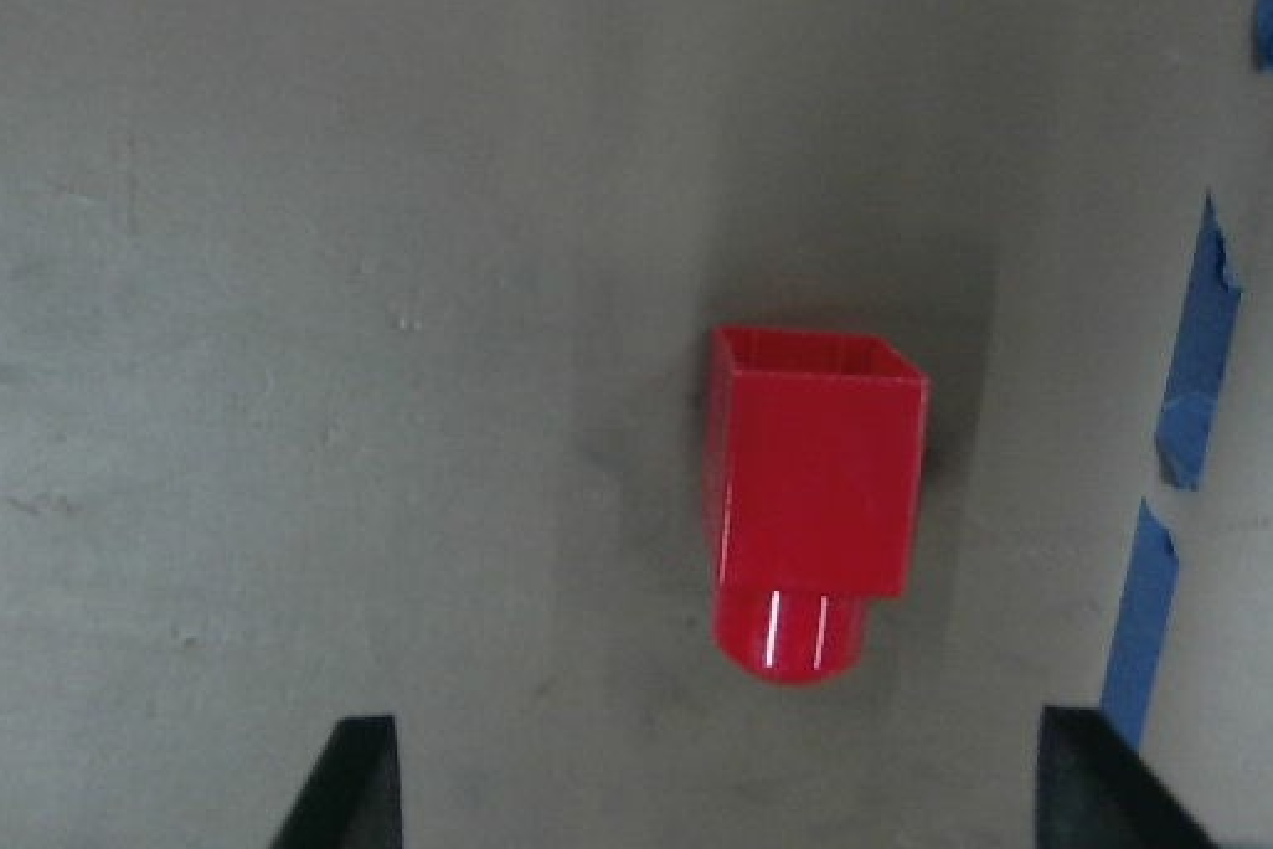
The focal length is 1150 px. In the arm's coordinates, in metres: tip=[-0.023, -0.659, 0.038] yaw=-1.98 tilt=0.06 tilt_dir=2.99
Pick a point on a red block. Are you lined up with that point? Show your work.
Red block: at (817, 413)
Where the gripper would land: (685, 583)
Error right in the picture: about 0.018 m
Error up in the picture: about 0.041 m
Picture right, in the arm's axes = (cos(yaw), sin(yaw)) = (cos(-1.98), sin(-1.98)) = (-0.398, -0.917)
Picture up, in the arm's axes = (-sin(yaw), cos(yaw)) = (0.917, -0.398)
Move = error right * picture right + error up * picture up = 0.018 * (-0.398, -0.917) + 0.041 * (0.917, -0.398) = (0.030, -0.033) m
New position = tip + move = (-0.023, -0.659) + (0.030, -0.033) = (0.007, -0.692) m
Length of the move = sqrt(0.030^2 + (-0.033)^2) = 0.045 m
Lined up (within 0.02 m)? 0.045 >= 0.02, so no
